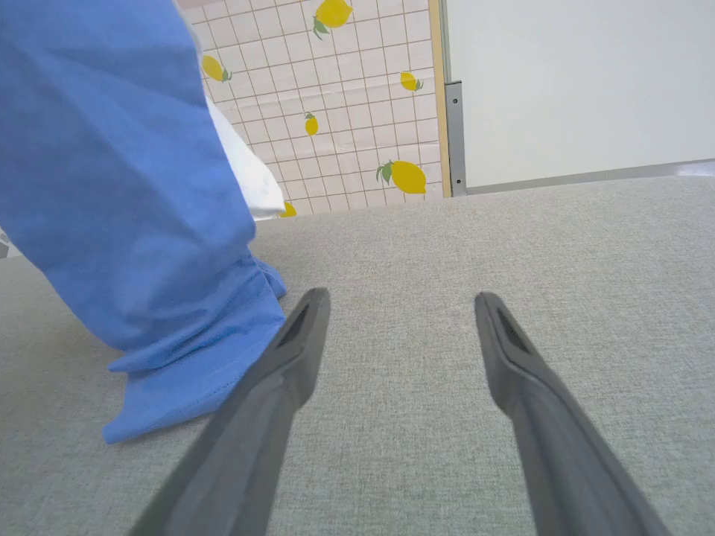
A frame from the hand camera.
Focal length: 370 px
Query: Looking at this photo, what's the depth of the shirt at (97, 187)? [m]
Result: ~0.185 meters
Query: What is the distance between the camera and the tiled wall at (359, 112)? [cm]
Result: ~82.4 centimeters
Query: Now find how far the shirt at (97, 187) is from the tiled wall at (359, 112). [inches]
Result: ~28.4 inches
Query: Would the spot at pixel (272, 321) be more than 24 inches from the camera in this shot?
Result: Nope
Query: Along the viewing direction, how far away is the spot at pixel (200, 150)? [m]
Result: ~0.208 meters
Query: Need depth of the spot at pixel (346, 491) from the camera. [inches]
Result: ~6.2 inches
